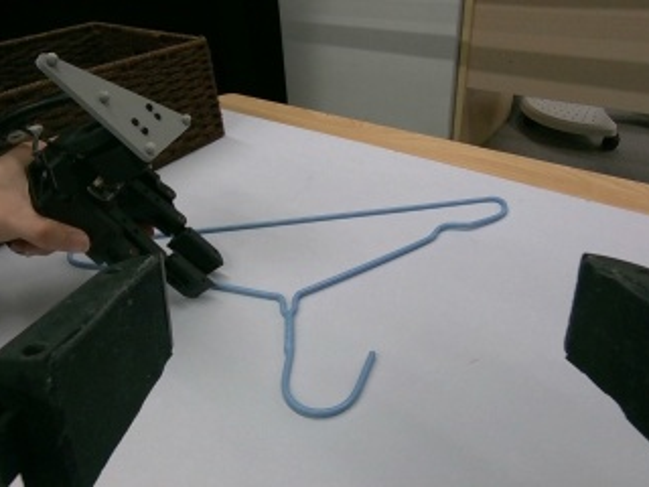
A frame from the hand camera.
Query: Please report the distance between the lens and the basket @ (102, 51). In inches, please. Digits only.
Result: 25.6
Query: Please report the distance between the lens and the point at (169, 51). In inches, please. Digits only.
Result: 18.7
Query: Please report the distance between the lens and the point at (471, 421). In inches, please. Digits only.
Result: 9.3
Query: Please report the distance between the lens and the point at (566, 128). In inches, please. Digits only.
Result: 65.5
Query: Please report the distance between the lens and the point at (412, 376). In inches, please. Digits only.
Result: 10.3
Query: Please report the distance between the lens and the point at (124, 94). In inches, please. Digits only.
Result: 10.3
